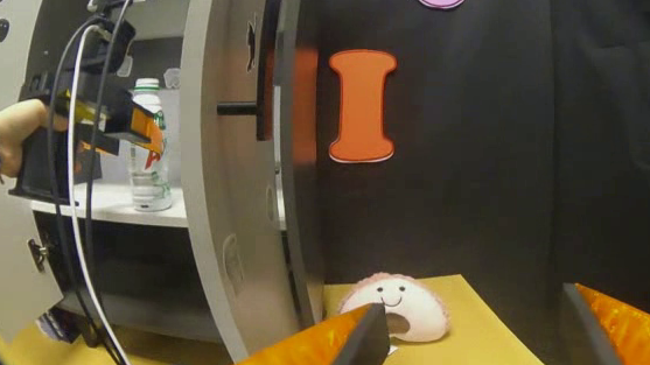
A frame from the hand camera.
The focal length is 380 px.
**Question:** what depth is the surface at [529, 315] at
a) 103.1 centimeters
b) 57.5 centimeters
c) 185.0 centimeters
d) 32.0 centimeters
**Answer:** a

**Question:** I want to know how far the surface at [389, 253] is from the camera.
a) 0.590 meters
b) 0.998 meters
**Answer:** b

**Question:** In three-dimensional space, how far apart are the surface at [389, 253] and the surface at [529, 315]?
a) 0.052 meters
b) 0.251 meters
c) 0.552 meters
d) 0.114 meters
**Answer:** c

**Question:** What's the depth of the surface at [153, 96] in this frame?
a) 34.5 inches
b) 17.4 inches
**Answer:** b

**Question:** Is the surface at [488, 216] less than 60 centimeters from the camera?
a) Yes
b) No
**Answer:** b

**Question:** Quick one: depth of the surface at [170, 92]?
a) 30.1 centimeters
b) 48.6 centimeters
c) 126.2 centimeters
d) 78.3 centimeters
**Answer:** d

